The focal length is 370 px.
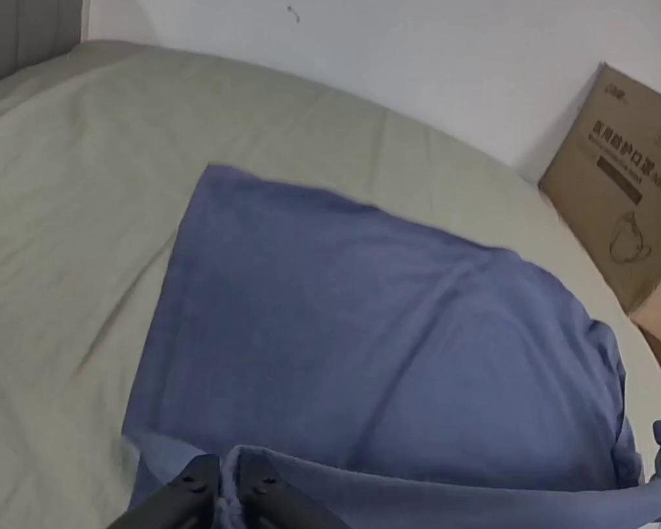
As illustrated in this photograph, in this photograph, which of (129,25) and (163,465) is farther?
(129,25)

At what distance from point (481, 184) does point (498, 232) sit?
21.8 cm

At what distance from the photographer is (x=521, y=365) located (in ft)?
1.25

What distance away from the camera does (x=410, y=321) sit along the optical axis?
1.154 ft

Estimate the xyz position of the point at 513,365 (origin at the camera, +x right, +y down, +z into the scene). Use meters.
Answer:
(0.206, 0.102, 0.375)

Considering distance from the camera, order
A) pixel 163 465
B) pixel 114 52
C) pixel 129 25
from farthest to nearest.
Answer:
pixel 129 25
pixel 114 52
pixel 163 465

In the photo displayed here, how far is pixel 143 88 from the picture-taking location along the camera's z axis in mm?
559

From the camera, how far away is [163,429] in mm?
188

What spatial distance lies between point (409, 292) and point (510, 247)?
0.32m

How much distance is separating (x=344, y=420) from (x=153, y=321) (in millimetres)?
155

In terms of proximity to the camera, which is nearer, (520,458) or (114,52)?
(520,458)

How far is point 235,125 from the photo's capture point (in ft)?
1.77

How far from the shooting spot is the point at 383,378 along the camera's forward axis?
28.9 cm

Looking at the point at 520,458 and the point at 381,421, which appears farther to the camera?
the point at 520,458

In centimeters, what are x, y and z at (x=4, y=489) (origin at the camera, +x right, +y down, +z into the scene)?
(-16.6, 12.1, 11.6)

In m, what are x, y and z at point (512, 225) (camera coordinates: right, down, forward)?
(0.363, -0.080, 0.692)

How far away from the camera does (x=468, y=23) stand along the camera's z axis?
0.88 meters

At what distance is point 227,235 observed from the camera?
1.107 ft

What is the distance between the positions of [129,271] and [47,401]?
125mm

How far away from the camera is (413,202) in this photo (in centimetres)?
55.7

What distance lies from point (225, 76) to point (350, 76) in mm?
396

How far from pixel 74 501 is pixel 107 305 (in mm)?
143

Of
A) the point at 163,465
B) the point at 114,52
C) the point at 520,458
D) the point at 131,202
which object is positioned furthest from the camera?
the point at 114,52
